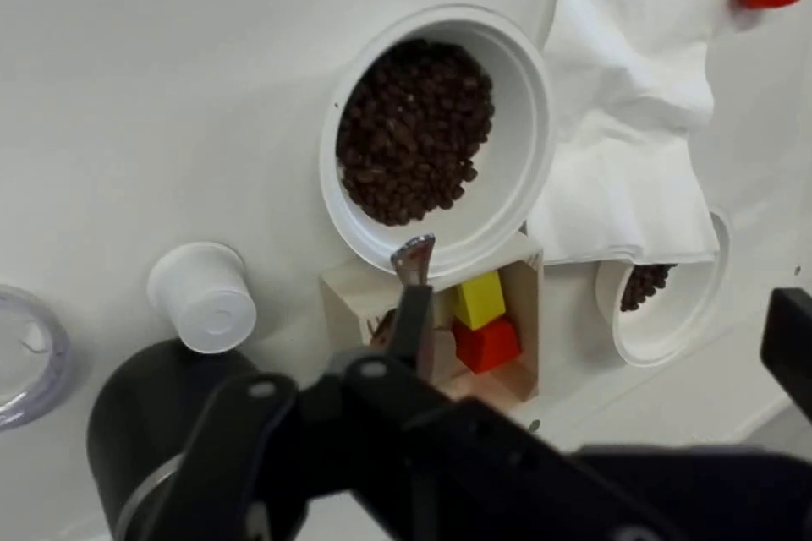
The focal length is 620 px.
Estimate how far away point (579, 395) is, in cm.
60.3
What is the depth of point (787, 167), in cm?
66.1
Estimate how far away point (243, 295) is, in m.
0.314
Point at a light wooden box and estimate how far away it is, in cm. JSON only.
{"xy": [361, 290], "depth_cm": 37.6}
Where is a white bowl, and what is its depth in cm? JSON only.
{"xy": [474, 226], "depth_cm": 39.2}
